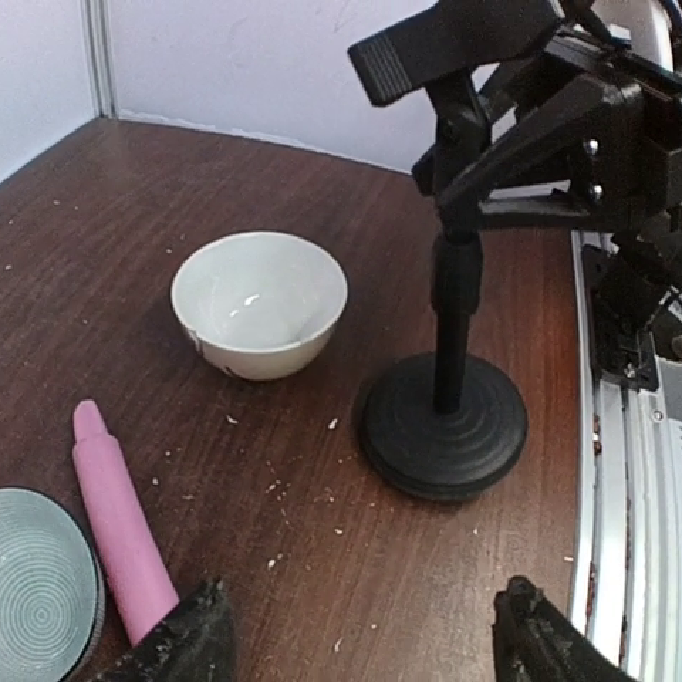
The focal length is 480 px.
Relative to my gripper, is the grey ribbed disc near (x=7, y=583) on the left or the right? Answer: left
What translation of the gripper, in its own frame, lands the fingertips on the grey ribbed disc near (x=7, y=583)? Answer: left: 197 mm / down: 109 mm / forward: 61 mm
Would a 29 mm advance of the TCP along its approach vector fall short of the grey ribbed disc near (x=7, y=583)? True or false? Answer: true
